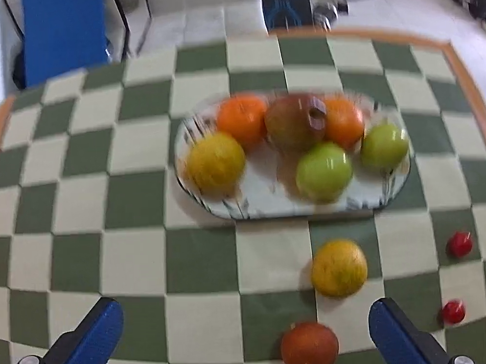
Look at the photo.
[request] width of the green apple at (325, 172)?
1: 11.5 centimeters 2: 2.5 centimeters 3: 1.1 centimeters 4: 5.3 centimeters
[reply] 4
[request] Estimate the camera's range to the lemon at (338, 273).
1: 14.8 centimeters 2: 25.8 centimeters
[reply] 2
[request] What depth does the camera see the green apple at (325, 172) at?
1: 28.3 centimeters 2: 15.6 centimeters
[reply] 1
